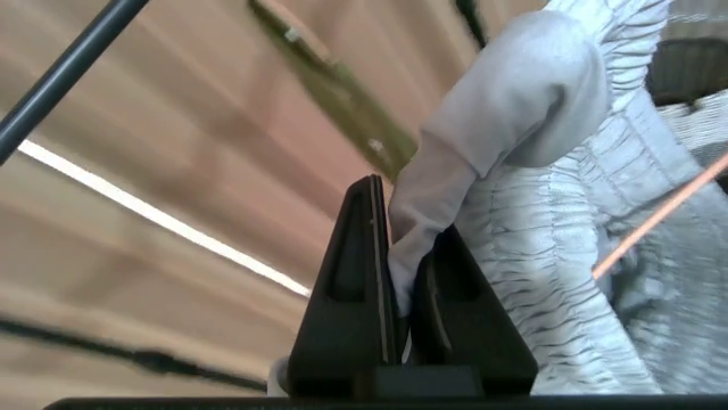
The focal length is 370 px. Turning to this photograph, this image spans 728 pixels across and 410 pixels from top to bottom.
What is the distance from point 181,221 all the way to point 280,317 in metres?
0.45

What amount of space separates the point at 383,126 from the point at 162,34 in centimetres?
50.9

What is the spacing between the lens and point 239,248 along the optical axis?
86.1cm

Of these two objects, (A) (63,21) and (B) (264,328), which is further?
(B) (264,328)

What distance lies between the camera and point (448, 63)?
0.99m

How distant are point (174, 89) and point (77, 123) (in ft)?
0.52

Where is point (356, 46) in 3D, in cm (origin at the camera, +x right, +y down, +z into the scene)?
(-0.5, -34.5, 82.7)

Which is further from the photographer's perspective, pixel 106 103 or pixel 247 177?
pixel 247 177

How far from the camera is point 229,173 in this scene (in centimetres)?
78.4

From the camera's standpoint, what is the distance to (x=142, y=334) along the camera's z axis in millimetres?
823

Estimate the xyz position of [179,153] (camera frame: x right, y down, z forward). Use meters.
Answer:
(-0.342, -0.094, 0.714)

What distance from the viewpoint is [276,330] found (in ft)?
3.59

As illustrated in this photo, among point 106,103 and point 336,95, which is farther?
point 336,95

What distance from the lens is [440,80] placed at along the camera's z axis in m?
1.01

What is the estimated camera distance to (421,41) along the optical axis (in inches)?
36.11

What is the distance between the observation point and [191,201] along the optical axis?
761 mm

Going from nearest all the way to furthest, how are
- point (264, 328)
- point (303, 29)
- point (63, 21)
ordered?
1. point (63, 21)
2. point (303, 29)
3. point (264, 328)

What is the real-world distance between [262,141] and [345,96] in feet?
0.69

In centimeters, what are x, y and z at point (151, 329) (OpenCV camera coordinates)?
(-46.2, 28.4, 83.1)

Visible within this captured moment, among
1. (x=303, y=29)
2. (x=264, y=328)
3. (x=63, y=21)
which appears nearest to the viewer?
(x=63, y=21)

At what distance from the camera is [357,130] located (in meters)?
0.90

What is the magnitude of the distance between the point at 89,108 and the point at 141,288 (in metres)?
0.39

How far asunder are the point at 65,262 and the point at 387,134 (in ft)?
2.40
